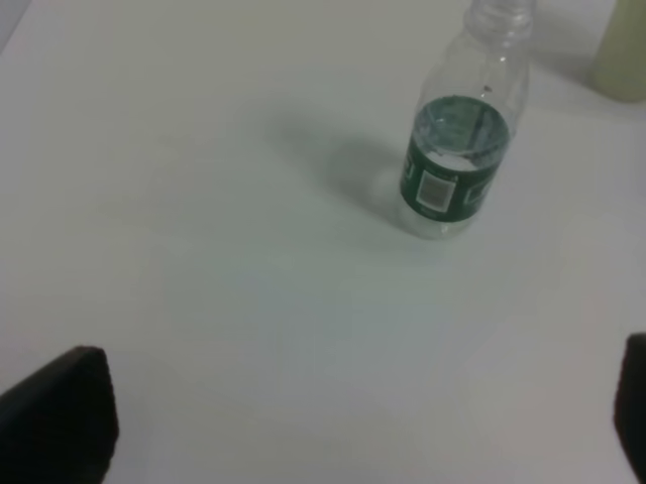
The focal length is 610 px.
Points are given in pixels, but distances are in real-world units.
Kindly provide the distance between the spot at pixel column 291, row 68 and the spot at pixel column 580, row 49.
0.26 m
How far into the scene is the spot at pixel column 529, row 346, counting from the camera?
0.36 m
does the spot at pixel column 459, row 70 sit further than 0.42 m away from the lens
No
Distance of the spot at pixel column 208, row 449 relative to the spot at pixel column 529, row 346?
0.19 m
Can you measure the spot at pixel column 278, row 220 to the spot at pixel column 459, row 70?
0.16 m
